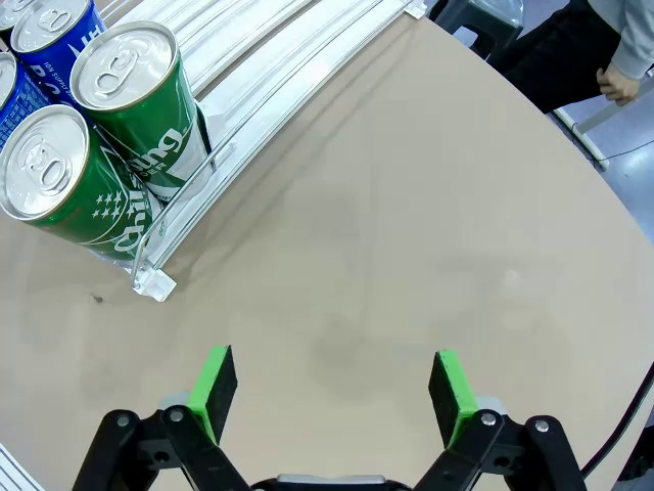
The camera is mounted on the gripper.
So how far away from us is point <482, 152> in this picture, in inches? 12.1 inches
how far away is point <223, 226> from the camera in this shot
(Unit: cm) 26.4 centimetres
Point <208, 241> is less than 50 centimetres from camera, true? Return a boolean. True
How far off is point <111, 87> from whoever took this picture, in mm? 125 millimetres
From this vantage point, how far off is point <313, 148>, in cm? 28.3 centimetres
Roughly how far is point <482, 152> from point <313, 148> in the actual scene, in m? 0.156 metres
